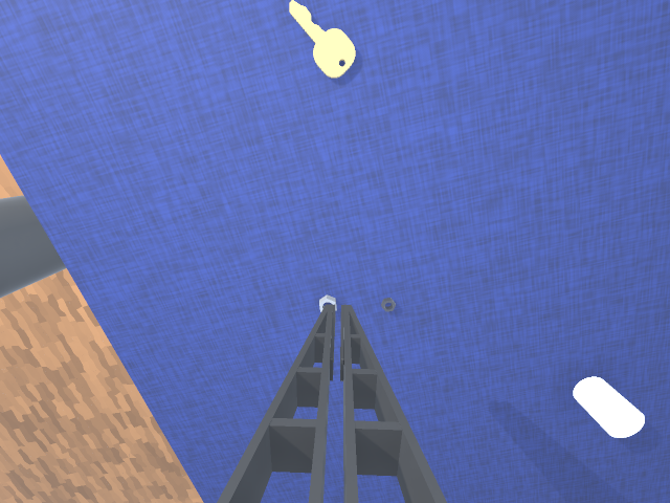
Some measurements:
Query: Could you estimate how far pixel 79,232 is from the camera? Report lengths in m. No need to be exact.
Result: About 0.23 m.
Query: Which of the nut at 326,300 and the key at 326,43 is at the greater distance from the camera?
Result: The nut.
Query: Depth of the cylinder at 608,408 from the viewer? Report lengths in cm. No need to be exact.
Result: About 24 cm.
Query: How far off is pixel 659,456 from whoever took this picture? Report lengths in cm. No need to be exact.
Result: About 30 cm.
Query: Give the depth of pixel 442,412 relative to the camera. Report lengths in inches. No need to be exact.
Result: About 11 in.
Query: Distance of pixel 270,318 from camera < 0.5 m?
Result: Yes.
